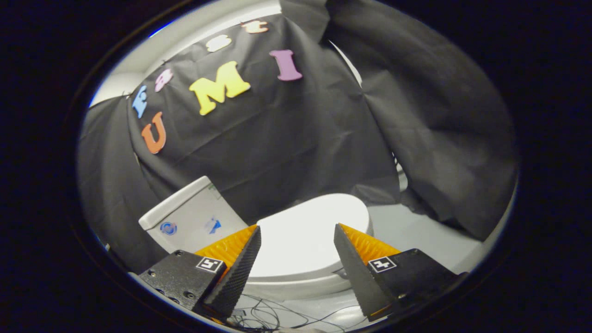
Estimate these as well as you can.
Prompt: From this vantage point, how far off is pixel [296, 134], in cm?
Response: 99.2 centimeters

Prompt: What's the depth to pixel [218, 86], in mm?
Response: 756 millimeters

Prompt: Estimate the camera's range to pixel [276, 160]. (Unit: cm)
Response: 103.6 centimeters

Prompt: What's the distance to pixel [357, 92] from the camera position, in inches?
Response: 31.6 inches

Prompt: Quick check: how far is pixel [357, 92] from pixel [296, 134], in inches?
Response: 21.1 inches

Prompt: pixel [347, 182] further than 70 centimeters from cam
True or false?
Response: True

